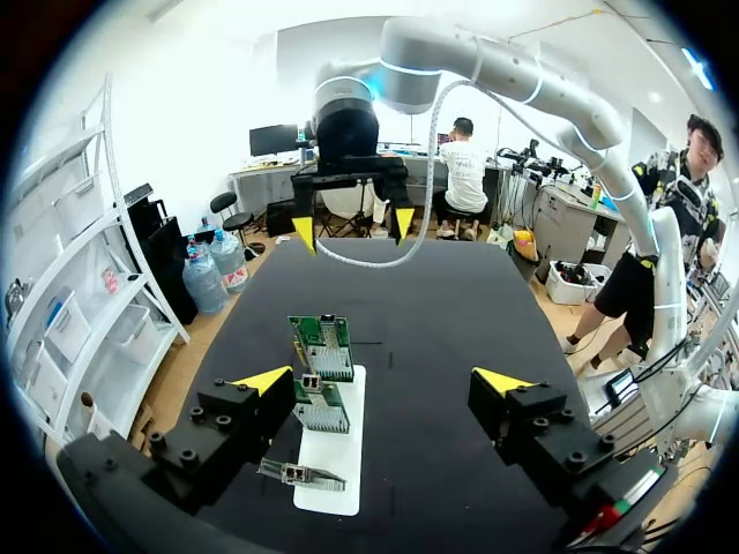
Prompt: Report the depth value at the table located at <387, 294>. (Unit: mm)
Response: Estimated at 503 millimetres.

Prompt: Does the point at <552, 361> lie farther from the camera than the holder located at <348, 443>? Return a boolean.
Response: true

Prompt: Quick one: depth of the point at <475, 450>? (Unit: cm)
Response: About 25.0 centimetres from the camera.

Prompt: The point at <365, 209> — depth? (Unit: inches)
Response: Looks like 67.9 inches.

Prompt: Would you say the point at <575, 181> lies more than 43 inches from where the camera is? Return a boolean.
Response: true

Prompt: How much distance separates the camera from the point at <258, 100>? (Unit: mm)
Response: Somewhere near 2104 millimetres.

